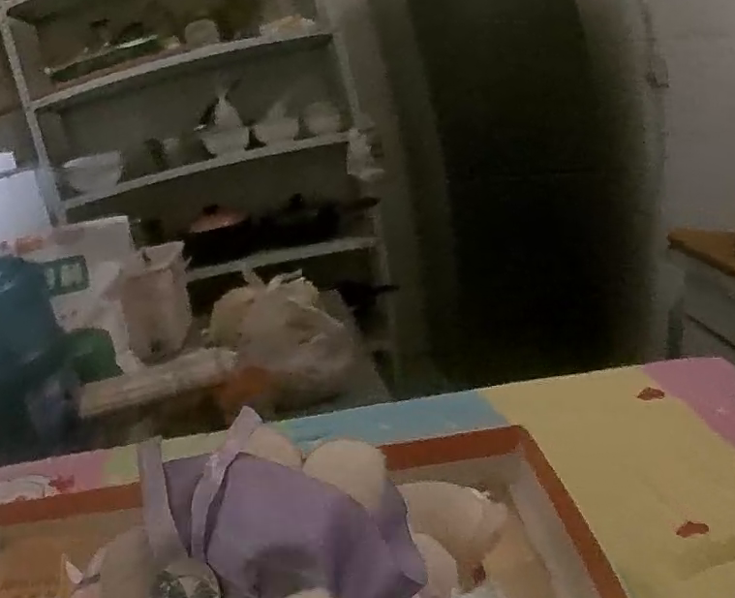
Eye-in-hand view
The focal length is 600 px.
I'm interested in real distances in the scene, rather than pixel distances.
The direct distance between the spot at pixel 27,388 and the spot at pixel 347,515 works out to ninety-three centimetres.
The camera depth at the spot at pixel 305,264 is one hundred ninety-nine centimetres.
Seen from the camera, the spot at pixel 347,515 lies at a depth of eleven centimetres.
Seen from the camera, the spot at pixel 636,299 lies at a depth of one hundred ninety-eight centimetres.
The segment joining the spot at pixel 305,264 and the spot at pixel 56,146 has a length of ninety-two centimetres.
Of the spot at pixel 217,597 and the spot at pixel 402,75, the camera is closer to the spot at pixel 217,597.
